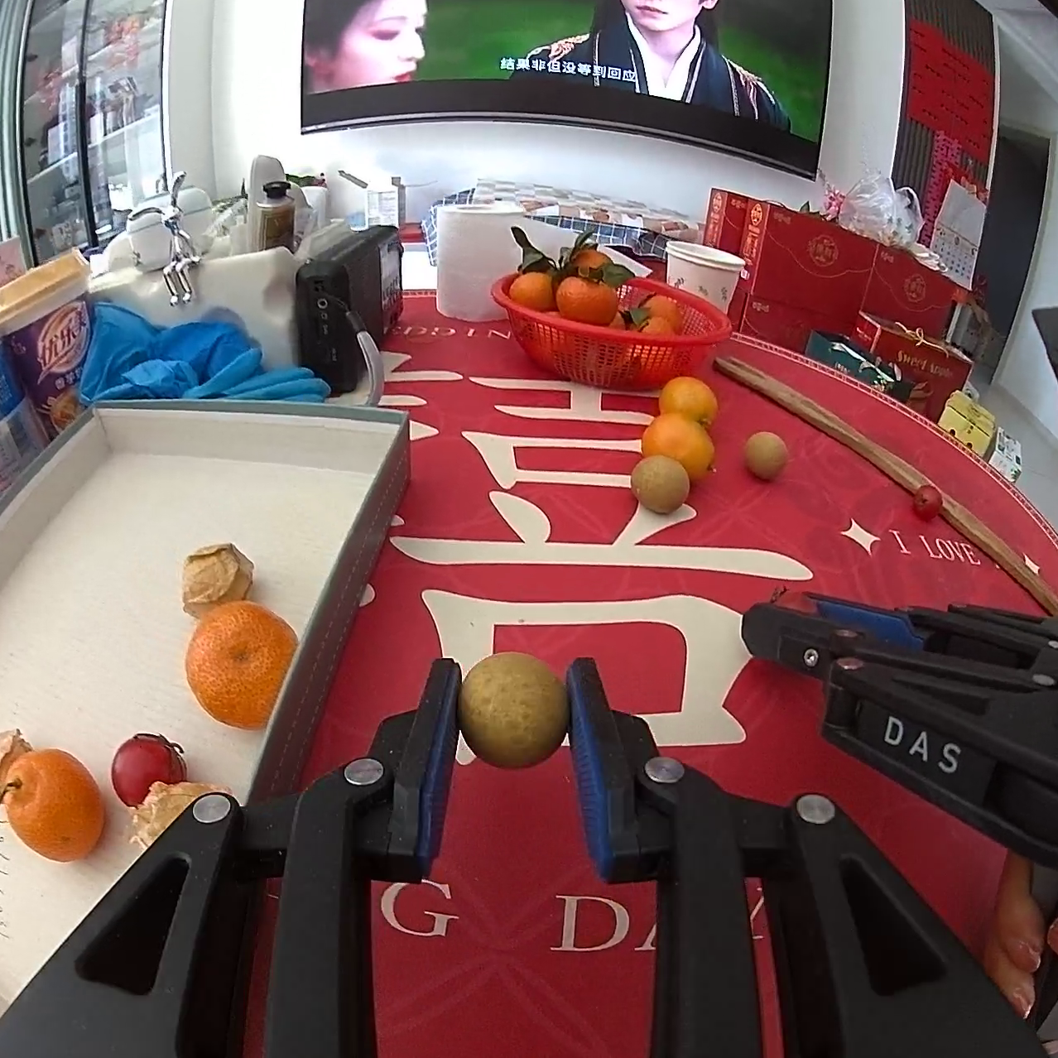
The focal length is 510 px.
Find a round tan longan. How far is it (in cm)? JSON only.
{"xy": [513, 711], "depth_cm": 10.2}
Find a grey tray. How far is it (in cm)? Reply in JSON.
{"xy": [325, 612], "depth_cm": 14.1}
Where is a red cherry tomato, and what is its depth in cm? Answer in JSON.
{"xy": [143, 769], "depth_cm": 10.4}
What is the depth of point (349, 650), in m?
0.167
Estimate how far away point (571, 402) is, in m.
0.301
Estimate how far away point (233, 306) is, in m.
0.246
